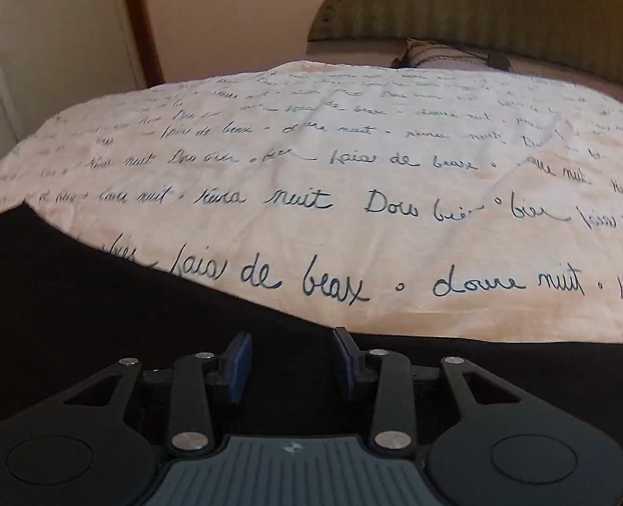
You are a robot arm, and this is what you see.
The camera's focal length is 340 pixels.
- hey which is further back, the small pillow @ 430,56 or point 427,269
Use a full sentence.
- In this photo, of the small pillow @ 430,56 and point 427,269, the more distant one is the small pillow @ 430,56.
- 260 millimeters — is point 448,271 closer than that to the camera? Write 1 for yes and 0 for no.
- 1
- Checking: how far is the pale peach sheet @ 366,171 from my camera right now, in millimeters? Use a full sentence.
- In camera coordinates, the pale peach sheet @ 366,171 has a depth of 257 millimeters.
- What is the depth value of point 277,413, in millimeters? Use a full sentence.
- The distance from the camera to point 277,413 is 117 millimeters.
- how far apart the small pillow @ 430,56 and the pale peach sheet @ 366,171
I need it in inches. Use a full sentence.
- The distance separating the small pillow @ 430,56 and the pale peach sheet @ 366,171 is roughly 34.5 inches.
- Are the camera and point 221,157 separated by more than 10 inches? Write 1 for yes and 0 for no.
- 1
